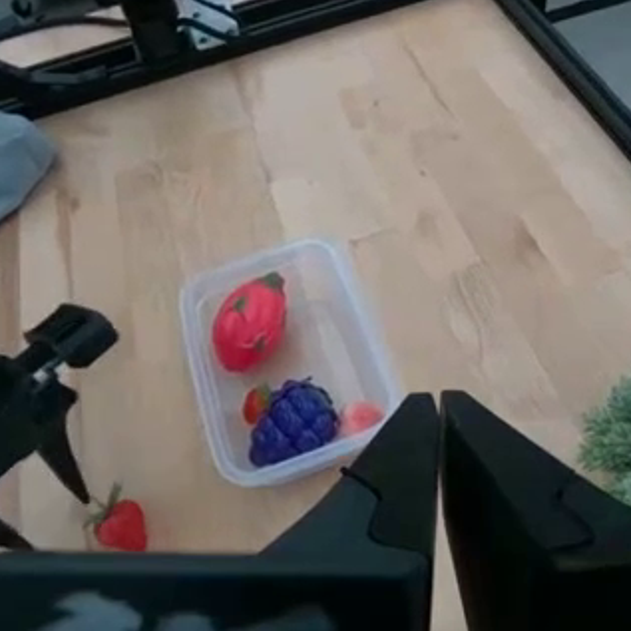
How far should the jaws open to grab the red fruit? (in cm) ~5.1 cm
